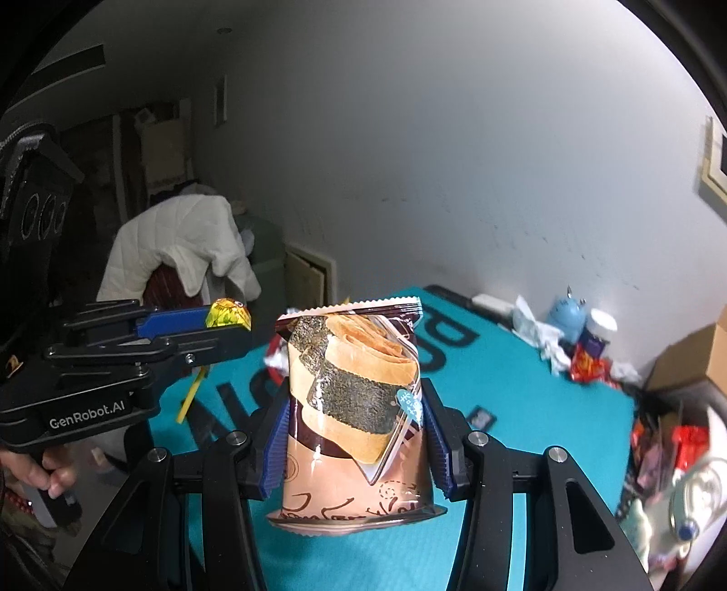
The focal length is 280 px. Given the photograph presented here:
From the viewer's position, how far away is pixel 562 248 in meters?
0.45

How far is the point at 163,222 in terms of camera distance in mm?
659

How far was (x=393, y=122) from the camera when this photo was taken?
0.64 meters

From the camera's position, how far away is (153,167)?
6.493 ft

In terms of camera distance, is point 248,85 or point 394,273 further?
point 248,85

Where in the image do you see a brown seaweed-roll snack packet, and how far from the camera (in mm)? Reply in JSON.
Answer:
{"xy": [355, 400], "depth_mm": 101}

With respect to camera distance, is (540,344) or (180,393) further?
(540,344)

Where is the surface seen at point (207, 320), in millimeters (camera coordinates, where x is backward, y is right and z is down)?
(-143, -85, 6)

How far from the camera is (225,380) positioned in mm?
382

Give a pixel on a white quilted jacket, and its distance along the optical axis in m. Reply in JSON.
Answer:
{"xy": [177, 246], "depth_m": 0.664}

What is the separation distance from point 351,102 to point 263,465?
0.95m

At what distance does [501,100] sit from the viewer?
41.3 cm

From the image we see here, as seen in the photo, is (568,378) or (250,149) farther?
(250,149)

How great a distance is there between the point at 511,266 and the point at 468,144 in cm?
29.8

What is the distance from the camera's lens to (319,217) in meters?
1.04

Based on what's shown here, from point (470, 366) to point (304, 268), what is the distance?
0.88 meters

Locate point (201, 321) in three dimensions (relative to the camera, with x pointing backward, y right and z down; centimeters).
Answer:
(-14.7, -9.3, 0.6)

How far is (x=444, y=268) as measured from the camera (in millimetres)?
702

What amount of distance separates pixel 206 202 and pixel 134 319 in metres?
0.71
